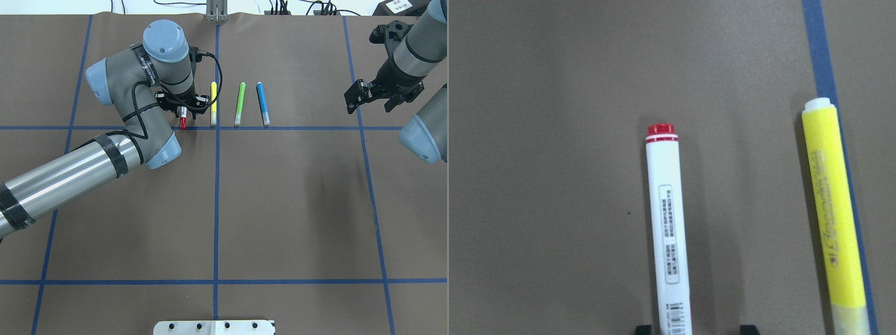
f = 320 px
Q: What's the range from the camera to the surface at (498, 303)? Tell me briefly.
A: 15.7 centimeters from the camera.
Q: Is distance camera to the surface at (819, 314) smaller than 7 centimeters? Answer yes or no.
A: No.
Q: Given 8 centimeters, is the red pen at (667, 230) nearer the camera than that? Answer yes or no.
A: No.
